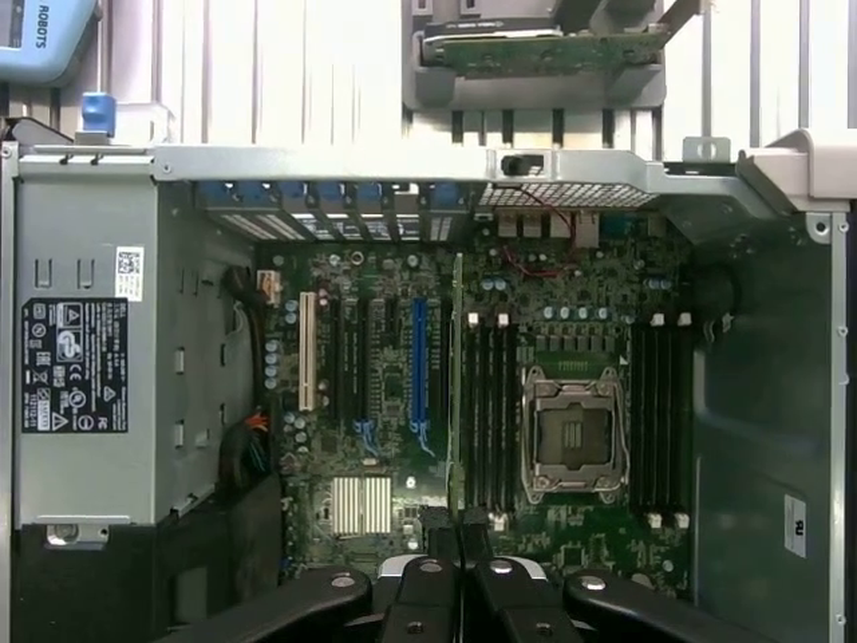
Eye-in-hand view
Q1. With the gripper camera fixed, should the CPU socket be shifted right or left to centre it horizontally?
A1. left

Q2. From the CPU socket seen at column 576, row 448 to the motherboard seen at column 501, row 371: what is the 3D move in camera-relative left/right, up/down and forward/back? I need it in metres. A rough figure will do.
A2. left by 0.06, then up by 0.06, then forward by 0.00

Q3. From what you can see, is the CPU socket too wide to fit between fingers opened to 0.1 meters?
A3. no

